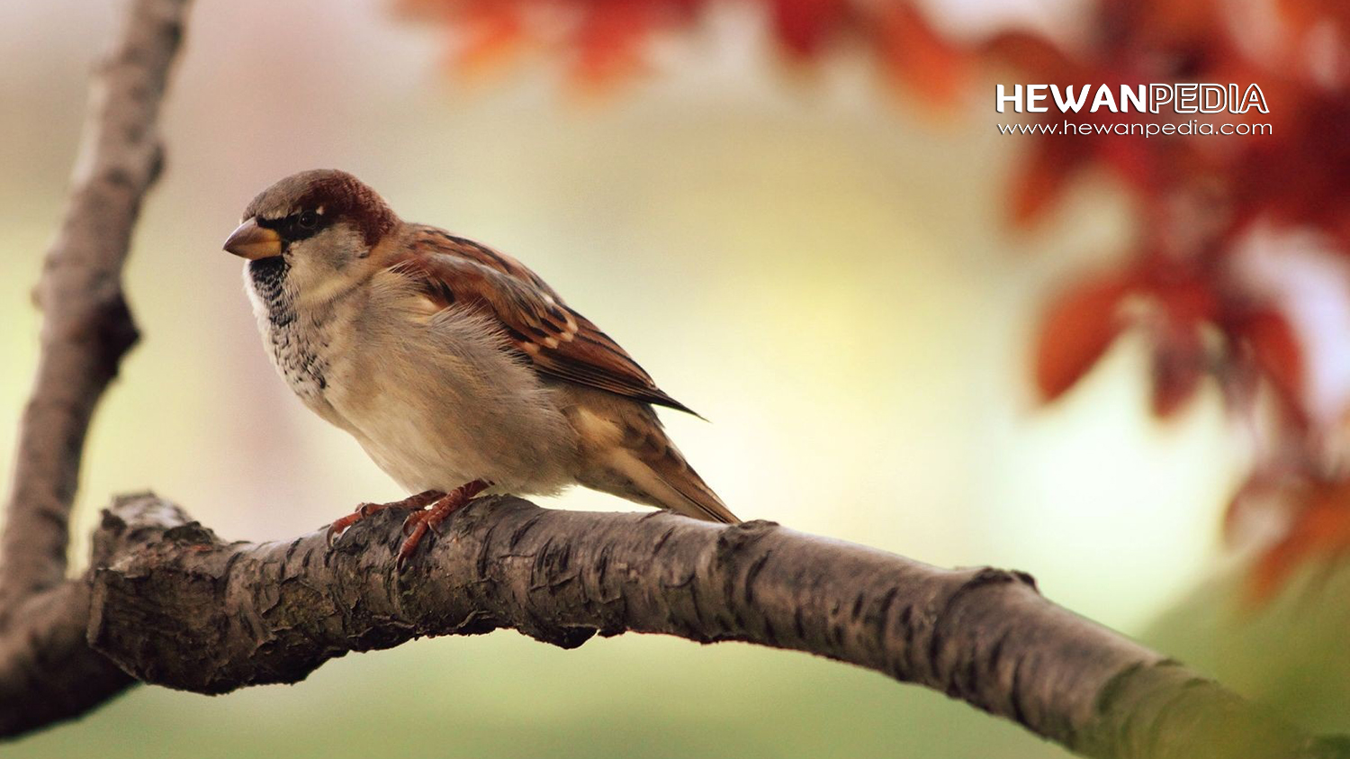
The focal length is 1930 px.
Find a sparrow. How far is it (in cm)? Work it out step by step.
Location: (447, 361)
Edge pixels: (237, 231), (734, 519)
Apparent size = √((734 - 237)² + (519 - 231)²) = 574 px
Real size ≈ 13.3 cm
Depth = focal length · real size / apparent size = 1930 · 13.3 / 574 = 44.7 cm
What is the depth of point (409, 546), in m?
0.36
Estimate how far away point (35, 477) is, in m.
0.41
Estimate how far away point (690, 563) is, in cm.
31.4
